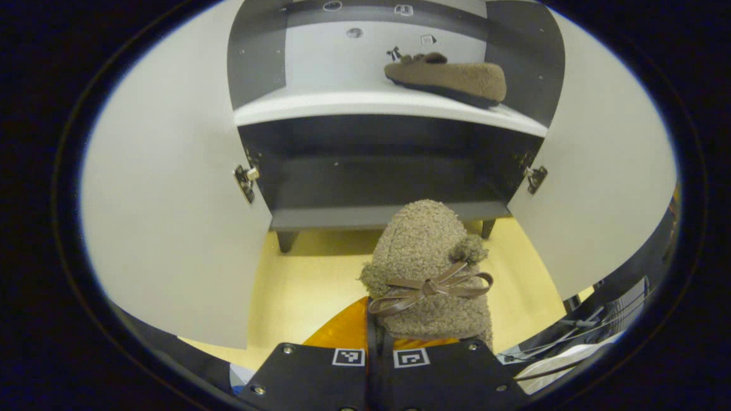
**Question:** Does the yellow floor at (311, 281) appear closer to the camera than the surface at (218, 201) in this picture? Reply YES or NO.
**Answer:** NO.

**Question:** Tell me the distance from the camera to the surface at (234, 206). In millimetres, please.
**Answer:** 202

**Question:** Work out which of the surface at (233, 99) and the surface at (332, 251) is closer to the camera.
**Answer:** surface at (233, 99)

